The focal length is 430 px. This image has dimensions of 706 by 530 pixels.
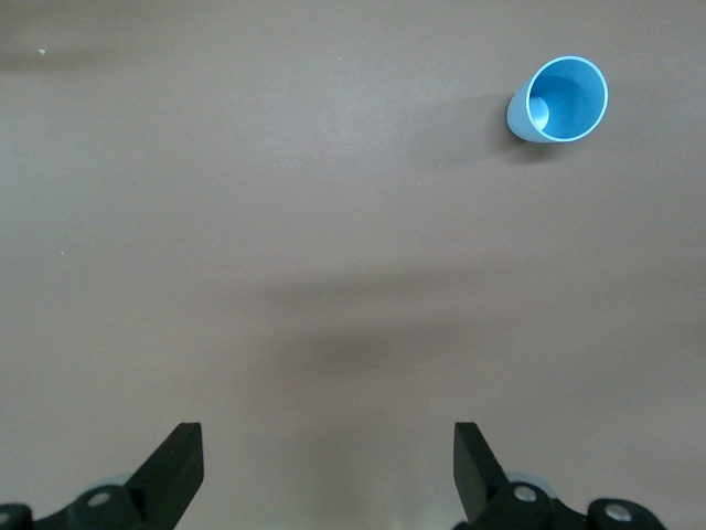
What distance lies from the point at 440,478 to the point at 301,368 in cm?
26.2

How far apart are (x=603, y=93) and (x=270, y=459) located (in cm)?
61.8

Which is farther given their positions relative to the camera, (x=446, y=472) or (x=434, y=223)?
(x=446, y=472)

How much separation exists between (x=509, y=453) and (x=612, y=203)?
0.368 m

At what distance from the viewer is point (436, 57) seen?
505 millimetres

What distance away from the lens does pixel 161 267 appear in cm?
56.6

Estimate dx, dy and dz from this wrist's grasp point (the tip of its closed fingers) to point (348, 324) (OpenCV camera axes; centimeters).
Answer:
(-0.1, 1.1, 41.1)

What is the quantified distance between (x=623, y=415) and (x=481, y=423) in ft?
0.650

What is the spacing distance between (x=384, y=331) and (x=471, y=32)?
38.3 centimetres

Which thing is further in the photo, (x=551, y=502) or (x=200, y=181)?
(x=200, y=181)

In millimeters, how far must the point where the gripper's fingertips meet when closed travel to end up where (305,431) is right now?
482

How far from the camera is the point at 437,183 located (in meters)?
0.535

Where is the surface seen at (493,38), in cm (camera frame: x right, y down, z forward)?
(16.1, -27.2, 49.9)

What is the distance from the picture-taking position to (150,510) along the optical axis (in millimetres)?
115

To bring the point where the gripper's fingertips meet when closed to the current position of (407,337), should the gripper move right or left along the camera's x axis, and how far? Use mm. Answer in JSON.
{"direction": "right", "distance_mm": 79}

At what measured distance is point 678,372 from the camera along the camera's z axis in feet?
1.894

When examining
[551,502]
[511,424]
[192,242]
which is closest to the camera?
[551,502]

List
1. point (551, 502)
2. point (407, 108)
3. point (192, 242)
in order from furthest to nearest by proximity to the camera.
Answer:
point (192, 242), point (407, 108), point (551, 502)

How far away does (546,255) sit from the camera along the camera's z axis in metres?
0.549

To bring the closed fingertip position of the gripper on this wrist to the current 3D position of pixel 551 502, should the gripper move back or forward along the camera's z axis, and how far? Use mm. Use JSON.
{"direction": "back", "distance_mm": 63}

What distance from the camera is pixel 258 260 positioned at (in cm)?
56.1

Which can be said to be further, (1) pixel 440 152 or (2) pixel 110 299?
(2) pixel 110 299

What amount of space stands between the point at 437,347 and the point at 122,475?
1.651 feet

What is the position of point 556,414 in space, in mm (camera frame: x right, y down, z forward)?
(280, 203, 594)

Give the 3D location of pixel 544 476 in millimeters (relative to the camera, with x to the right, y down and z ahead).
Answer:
(272, 299, 614)

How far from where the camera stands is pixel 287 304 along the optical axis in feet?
1.876

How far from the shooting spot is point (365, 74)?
0.511 meters
